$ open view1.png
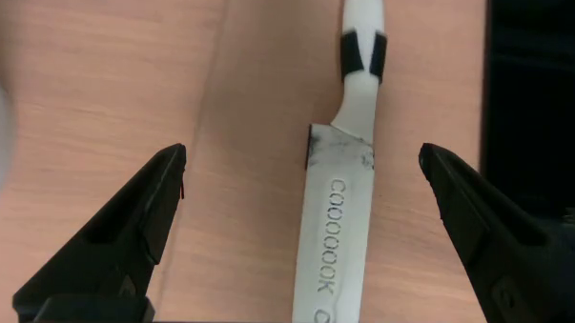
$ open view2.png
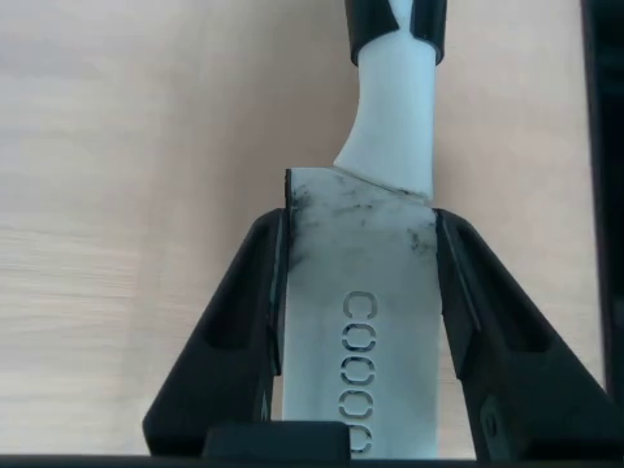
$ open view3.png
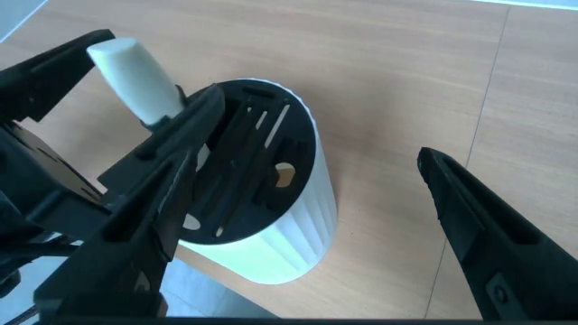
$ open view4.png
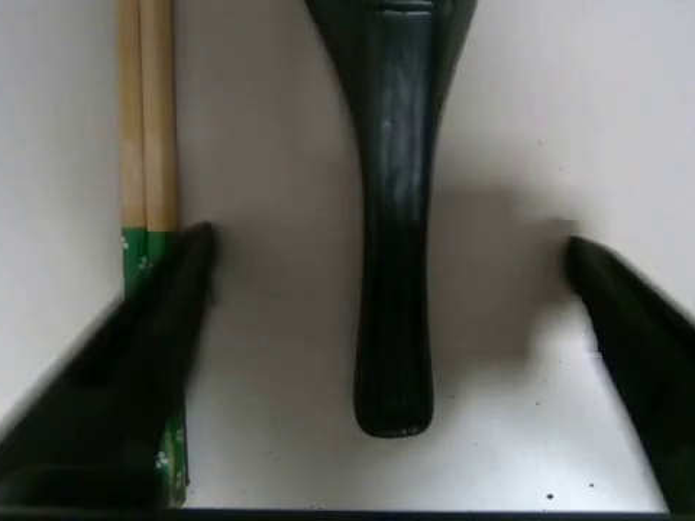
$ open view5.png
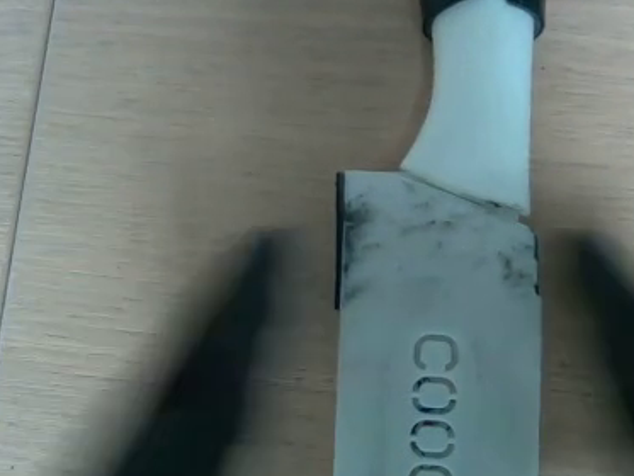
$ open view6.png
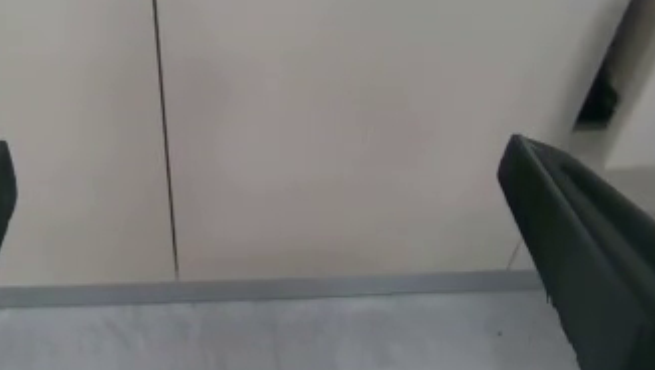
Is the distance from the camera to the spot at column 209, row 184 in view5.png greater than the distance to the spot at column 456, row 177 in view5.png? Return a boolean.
true
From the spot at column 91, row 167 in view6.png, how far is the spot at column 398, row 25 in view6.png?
332 mm
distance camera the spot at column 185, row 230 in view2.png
209 mm
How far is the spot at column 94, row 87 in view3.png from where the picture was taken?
663 mm
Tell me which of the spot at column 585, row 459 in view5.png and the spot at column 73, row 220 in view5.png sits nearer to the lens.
the spot at column 585, row 459 in view5.png
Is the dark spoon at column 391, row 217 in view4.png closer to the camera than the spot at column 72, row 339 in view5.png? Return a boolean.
true
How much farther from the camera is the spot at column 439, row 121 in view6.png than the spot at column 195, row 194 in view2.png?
479 mm
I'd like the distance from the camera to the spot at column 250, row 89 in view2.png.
227 mm
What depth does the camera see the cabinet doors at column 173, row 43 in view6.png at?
564 mm
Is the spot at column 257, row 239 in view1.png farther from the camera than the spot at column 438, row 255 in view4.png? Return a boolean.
true
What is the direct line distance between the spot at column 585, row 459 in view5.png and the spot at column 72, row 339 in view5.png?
130 mm
